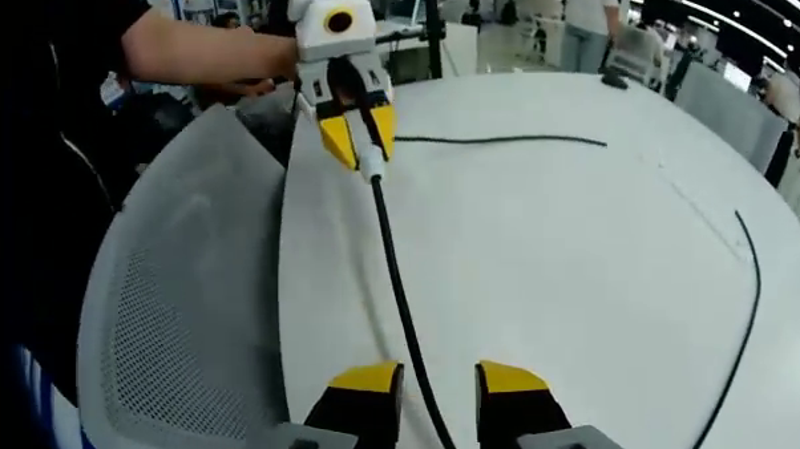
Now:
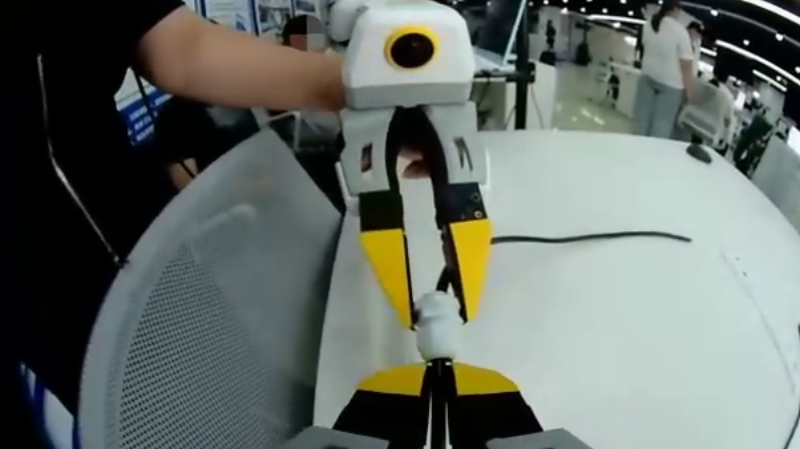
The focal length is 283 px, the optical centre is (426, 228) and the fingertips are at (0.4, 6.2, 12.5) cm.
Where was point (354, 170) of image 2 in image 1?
[310, 94]
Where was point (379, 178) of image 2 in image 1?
[326, 95]
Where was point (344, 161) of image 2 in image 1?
[304, 90]
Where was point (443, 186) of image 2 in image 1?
[363, 95]
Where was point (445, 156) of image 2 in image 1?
[363, 79]
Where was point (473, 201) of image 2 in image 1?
[381, 98]
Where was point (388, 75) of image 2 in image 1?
[327, 37]
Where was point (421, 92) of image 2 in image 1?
[346, 46]
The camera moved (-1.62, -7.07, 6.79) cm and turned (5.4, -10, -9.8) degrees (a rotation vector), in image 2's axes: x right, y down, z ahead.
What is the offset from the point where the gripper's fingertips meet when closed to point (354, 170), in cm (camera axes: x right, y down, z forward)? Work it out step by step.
Same point in image 1: (310, 94)
Lens distortion: too large to triangulate
Depth by eye ≈ 14.9 cm
Right of the camera ≈ -3.9 cm
Down from the camera ≈ -3.2 cm
Offset = (right, down, depth) − fingertips = (-3.9, -3.2, 14.9) − (0.4, 6.2, 12.5) = (-4.3, -9.4, 2.4) cm
Would the fingertips close on that exact spot? no
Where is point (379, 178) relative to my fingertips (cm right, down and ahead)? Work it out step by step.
Same point in image 1: (326, 95)
Lens distortion: too large to triangulate
Depth by eye ≈ 14.7 cm
Right of the camera = (x − centre x) × depth ÷ focal length = (379 − 426) × 14.7 ÷ 283 = -2.4 cm
Down from the camera = (y − centre y) × depth ÷ focal length = (178 − 228) × 14.7 ÷ 283 = -2.6 cm
Offset = (right, down, depth) − fingertips = (-2.4, -2.6, 14.7) − (0.4, 6.2, 12.5) = (-2.8, -8.8, 2.2) cm
Would the fingertips close on that exact spot? no
